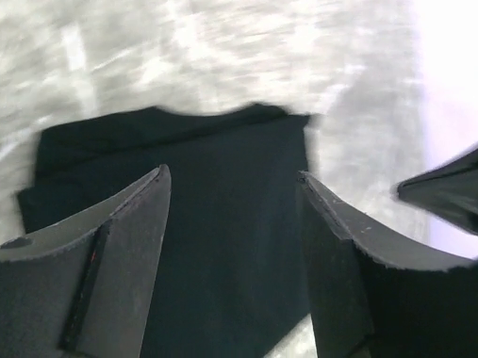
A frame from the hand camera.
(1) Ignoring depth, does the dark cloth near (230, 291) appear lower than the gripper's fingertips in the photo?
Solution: Yes
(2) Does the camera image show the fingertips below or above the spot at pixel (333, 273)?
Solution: Above
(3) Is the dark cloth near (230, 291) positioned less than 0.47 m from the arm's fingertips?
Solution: Yes
